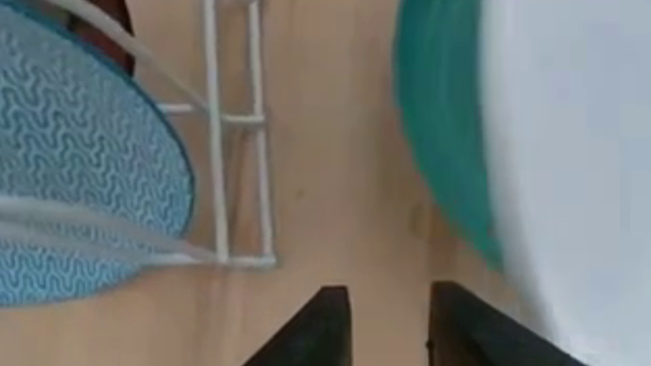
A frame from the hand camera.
What's the range from the camera to the spot at 267,358? Answer: 7.9 centimetres.
What's the range from the camera to the spot at 261,23? Answer: 36.3 centimetres.
What's the range from the camera to the spot at 352,175? Answer: 34.1 centimetres.
